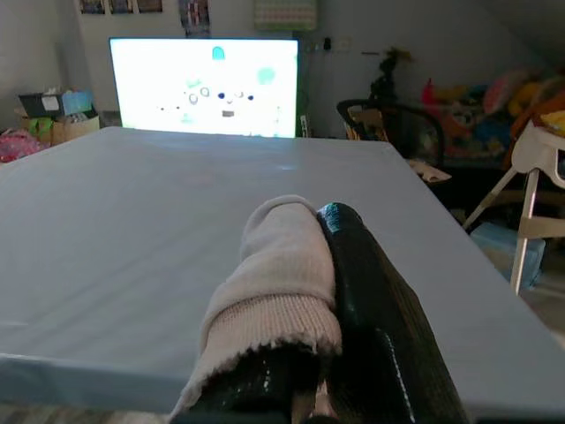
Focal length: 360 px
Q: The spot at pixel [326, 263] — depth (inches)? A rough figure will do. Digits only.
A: 3
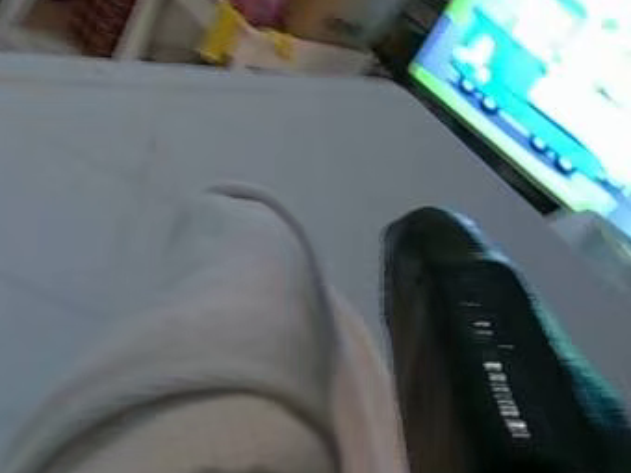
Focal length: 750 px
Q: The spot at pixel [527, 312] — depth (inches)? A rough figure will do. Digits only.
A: 3
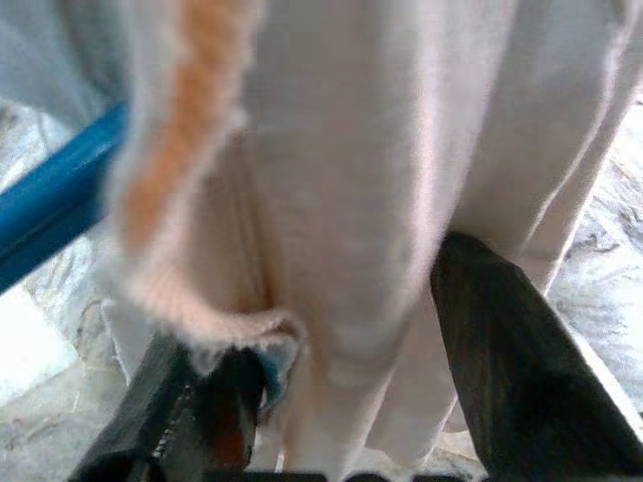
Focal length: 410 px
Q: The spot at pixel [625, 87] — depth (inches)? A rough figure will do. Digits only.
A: 3
